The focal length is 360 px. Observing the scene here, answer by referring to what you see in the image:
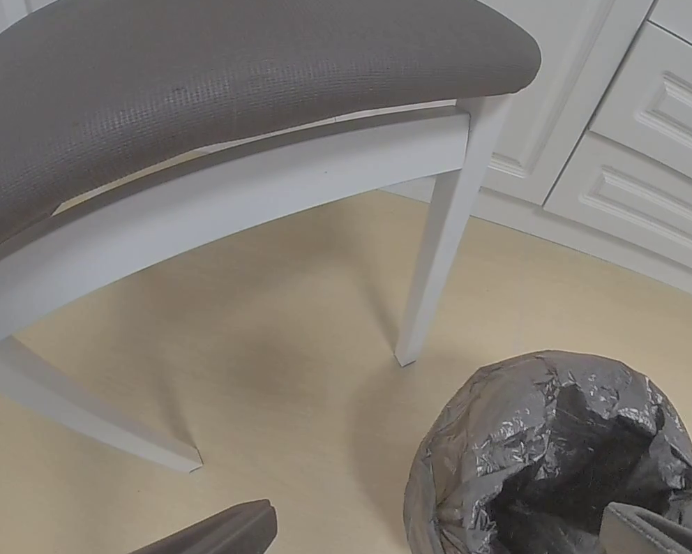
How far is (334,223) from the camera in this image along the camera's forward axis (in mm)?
686

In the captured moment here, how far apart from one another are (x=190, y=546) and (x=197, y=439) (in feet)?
1.504

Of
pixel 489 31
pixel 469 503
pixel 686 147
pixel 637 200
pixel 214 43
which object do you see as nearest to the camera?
pixel 214 43

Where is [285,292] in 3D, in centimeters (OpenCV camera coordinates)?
(-9.8, 2.4, 59.4)

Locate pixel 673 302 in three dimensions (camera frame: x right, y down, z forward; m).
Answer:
(0.698, 0.031, 0.578)

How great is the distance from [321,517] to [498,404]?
297mm

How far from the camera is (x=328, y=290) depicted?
23.46 inches

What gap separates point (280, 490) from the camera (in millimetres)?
418

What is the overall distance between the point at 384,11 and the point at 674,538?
9.54 inches

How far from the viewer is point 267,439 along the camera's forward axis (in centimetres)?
45.7

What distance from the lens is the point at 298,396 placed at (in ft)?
1.614

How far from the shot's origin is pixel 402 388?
0.494 metres

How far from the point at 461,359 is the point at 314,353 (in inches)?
8.72

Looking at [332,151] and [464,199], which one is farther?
[464,199]

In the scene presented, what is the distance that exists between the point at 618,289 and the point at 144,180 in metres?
0.771

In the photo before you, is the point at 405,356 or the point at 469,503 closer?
the point at 469,503

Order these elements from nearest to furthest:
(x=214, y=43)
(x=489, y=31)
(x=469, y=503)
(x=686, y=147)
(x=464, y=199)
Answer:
(x=214, y=43)
(x=489, y=31)
(x=469, y=503)
(x=464, y=199)
(x=686, y=147)

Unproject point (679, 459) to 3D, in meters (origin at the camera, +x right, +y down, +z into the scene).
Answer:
(0.285, 0.153, 0.201)

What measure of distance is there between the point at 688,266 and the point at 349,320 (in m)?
0.707

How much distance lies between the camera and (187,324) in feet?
1.850

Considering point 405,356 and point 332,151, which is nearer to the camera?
point 332,151

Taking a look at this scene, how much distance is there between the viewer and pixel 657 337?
529 mm

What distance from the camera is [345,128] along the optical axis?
0.188 m
